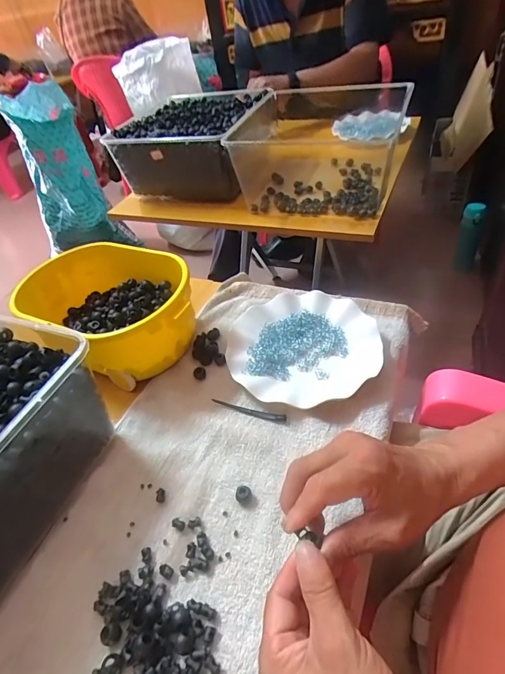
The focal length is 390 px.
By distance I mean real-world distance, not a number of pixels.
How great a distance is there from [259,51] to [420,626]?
142.0 centimetres

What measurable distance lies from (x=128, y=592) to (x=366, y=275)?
4.488ft

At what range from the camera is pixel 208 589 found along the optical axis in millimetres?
330

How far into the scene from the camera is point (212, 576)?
13.22 inches

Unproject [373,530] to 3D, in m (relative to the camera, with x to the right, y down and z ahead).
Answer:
(0.084, 0.134, 0.274)

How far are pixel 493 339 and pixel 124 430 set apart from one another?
0.934 m

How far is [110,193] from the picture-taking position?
2.275 metres

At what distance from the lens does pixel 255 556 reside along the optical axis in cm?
34.1

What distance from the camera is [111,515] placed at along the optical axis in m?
0.385

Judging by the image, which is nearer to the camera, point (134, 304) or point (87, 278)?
point (134, 304)

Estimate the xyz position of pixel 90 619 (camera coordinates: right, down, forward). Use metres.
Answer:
(-0.133, 0.231, 0.323)

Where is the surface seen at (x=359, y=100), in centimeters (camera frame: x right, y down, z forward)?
(28.9, -63.8, 106.7)

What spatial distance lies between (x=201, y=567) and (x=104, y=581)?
0.085 metres

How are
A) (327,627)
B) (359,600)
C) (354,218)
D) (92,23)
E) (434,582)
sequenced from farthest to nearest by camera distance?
(92,23) > (354,218) > (434,582) > (359,600) > (327,627)

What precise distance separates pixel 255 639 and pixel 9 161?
2.790 meters

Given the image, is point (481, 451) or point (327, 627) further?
point (481, 451)

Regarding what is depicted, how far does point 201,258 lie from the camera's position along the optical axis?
1648 mm

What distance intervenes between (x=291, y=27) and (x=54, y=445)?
121.4 centimetres

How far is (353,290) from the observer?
153.1 centimetres

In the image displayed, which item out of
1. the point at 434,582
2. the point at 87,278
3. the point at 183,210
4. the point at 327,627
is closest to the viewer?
the point at 327,627

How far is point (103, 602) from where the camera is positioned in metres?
0.327

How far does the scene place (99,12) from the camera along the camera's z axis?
1.553 m

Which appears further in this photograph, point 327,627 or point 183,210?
point 183,210
